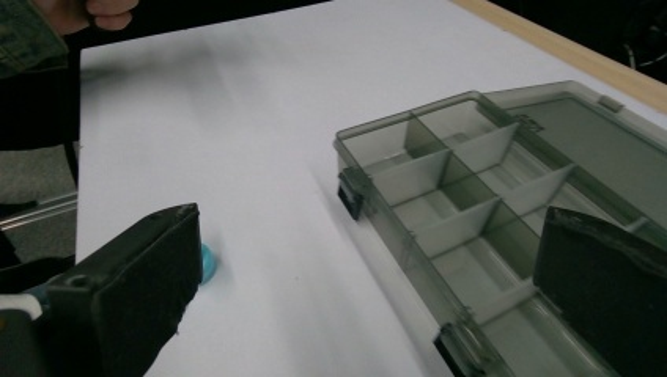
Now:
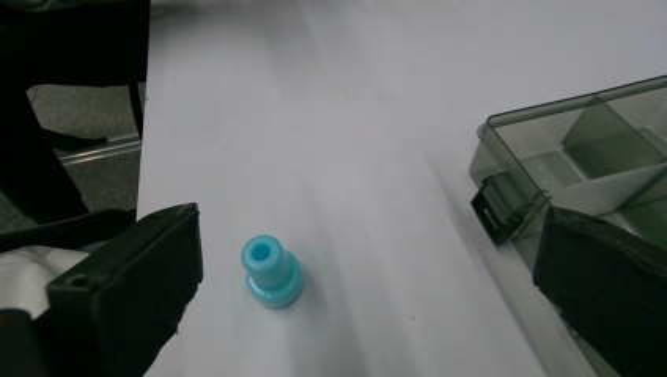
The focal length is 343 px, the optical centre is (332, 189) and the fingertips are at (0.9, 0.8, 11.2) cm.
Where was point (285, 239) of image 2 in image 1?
[203, 236]
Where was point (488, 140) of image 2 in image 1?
[339, 149]
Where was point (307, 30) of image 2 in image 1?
[220, 78]
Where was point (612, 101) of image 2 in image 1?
[422, 116]
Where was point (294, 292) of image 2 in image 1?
[209, 272]
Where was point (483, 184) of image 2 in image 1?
[340, 179]
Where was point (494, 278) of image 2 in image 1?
[355, 243]
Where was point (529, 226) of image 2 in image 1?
[372, 203]
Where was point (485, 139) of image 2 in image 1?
[337, 148]
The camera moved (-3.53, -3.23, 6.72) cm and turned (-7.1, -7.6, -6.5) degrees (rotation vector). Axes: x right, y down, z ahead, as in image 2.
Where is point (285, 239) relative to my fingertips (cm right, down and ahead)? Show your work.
Same point in image 1: (203, 236)
Lens distortion: small
Corrected for the turn = (203, 236) rotated by (7.1, 7.6, 6.5) degrees = (251, 181)
Disparity in y = 181 − 239 = -58 px
Pixels from centre = 181 − 189 = -8 px
Depth = (focal length × move down − pixels from centre × move ahead) ÷ disparity = (343 × (-3.23) − (-8) × 6.72) ÷ (-58) = (-1107.89 − (-53.76)) ÷ (-58) = -1054.13 ÷ (-58) = 18.2 cm
Right of the camera = (x − centre x) × depth ÷ focal length = (285 − 332) × 18.2 ÷ 343 = -2.5 cm
Down from the camera = (y − centre y) × depth ÷ focal length = (239 − 189) × 18.2 ÷ 343 = 2.7 cm
Offset = (right, down, depth) − fingertips = (-2.5, 2.7, 18.2) − (0.9, 0.8, 11.2) = (-3.4, 1.9, 7.0) cm
Would closing now pinch that exact spot? no
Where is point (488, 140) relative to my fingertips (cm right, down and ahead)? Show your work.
Same point in image 1: (339, 149)
Lens distortion: small
Corrected for the turn = (339, 149) rotated by (7.1, 7.6, 6.5) degrees = (393, 108)
Disparity in x = 393 − 488 = -95 px
Pixels from centre = 393 − 332 = 61 px
Depth = (focal length × move right − pixels from centre × move ahead) ÷ disparity = (343 × (-3.53) − 61 × 6.72) ÷ (-95) = (-1210.79 − 409.92) ÷ (-95) = -1620.71 ÷ (-95) = 17.1 cm
Right of the camera = (x − centre x) × depth ÷ focal length = (488 − 332) × 17.1 ÷ 343 = 7.8 cm
Down from the camera = (y − centre y) × depth ÷ focal length = (140 − 189) × 17.1 ÷ 343 = -2.4 cm
Offset = (right, down, depth) − fingertips = (7.8, -2.4, 17.1) − (0.9, 0.8, 11.2) = (6.9, -3.2, 5.9) cm
Would closing now pinch that exact spot? no
